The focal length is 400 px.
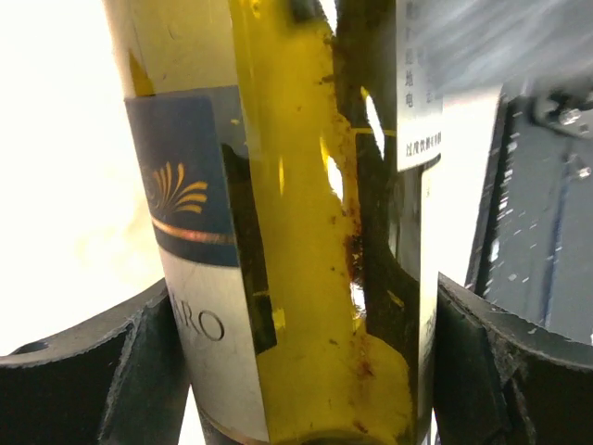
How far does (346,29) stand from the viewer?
6.4 cm

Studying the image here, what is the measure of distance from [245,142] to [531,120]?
1.216 feet

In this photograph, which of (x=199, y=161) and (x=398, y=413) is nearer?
(x=199, y=161)

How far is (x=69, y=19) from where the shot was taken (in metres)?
0.27

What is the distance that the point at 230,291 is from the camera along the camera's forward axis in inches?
3.15

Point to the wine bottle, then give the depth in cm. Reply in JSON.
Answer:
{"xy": [282, 185], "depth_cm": 7.1}

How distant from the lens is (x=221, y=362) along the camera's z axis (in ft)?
0.29

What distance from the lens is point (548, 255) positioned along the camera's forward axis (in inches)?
13.63

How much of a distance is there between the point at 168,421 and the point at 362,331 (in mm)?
57

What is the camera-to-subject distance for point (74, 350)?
0.240ft

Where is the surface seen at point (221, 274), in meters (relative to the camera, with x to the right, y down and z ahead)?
(-0.015, 0.010, 0.079)

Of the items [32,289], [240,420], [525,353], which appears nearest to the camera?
[525,353]

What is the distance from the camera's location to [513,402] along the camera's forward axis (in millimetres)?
71

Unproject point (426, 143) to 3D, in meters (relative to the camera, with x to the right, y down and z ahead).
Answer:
(0.025, -0.015, 0.076)

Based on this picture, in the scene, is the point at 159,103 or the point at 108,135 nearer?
the point at 159,103

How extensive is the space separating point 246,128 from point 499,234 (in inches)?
12.91

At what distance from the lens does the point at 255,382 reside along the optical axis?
0.09 m
